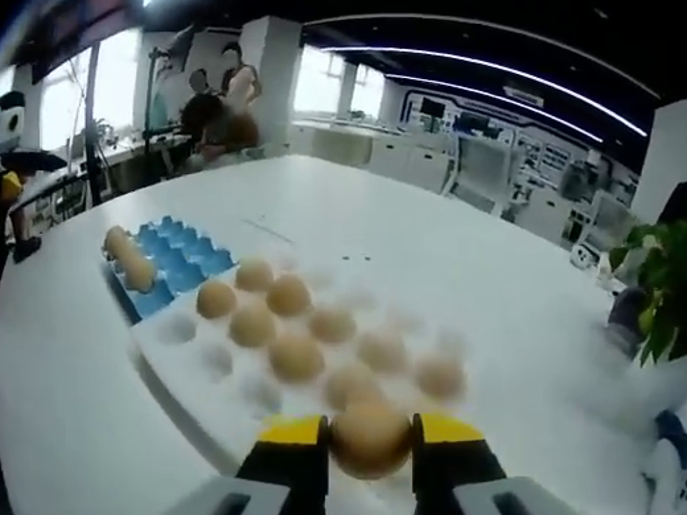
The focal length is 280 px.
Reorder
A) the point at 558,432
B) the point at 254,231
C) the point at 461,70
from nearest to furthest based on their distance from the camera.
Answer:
the point at 558,432, the point at 254,231, the point at 461,70

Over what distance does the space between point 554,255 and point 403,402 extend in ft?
2.267

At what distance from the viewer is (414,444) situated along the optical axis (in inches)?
3.35

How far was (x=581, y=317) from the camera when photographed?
35.9cm

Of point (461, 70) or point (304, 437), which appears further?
point (461, 70)

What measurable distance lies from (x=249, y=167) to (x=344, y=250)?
0.645 m

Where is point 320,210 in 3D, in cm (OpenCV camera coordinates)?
(-5.0, -10.1, 59.1)

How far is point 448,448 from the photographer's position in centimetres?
6.9

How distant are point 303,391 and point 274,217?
0.402 metres

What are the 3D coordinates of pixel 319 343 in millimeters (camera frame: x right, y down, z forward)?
(-21, 72, 225)

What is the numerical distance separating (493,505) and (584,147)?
326.20 inches

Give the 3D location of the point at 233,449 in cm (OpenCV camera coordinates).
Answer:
(-7.9, 12.7, 14.5)

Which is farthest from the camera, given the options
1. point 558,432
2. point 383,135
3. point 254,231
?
point 383,135

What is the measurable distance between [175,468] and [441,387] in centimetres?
22.0

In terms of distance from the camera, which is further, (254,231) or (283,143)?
(283,143)

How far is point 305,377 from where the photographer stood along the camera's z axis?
194 millimetres

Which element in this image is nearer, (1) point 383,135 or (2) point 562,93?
(1) point 383,135

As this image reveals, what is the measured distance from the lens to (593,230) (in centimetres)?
163.2

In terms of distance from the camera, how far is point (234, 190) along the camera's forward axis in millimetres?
658

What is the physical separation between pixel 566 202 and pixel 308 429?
103.55 inches

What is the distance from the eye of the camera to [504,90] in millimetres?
4900

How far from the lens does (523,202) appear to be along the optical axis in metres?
1.646

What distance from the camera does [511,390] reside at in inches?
8.97
